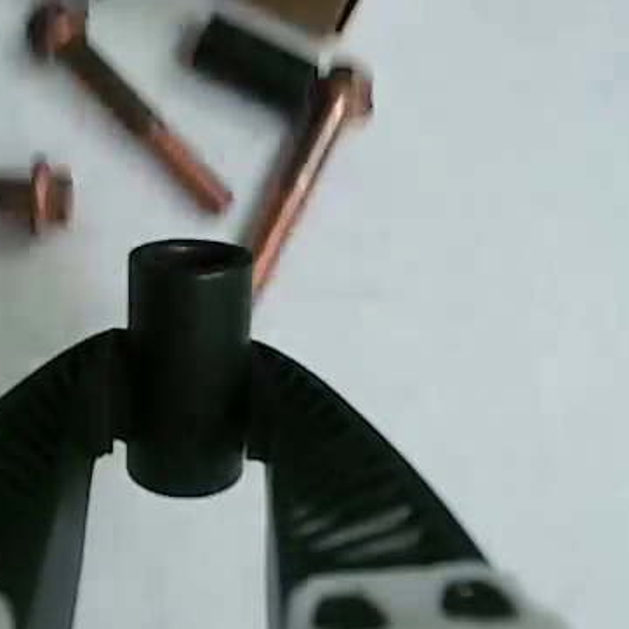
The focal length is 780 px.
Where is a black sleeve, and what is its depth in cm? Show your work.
Position in the image: (188, 353)
Opposite edges: (188, 496), (190, 240)
Size in pixels = sqrt((190 - 188)**2 + (496 - 240)**2) = 256 px
Real size ~ 4.3 cm
Distance = focal length * real size / size in pixels = 780 * 4.3 / 256 = 13.1 cm
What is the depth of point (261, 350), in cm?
13.5
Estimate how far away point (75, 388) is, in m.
0.120
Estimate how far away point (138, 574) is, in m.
0.183
